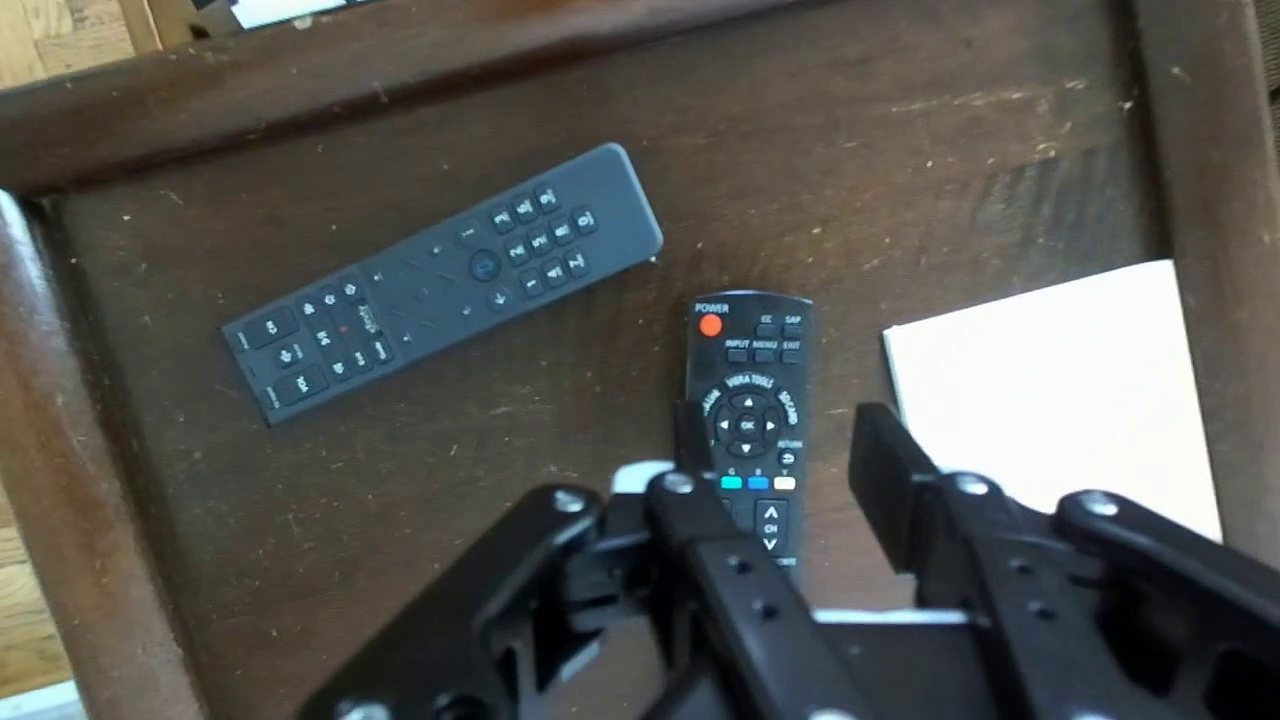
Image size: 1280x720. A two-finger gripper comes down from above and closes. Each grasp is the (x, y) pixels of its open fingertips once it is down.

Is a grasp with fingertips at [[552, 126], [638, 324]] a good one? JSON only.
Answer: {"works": false, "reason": "off_balance"}

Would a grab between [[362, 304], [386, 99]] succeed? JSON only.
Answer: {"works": false, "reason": "finger_hits_object"}

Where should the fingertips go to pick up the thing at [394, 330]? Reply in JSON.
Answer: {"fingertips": [[413, 212], [484, 362]]}

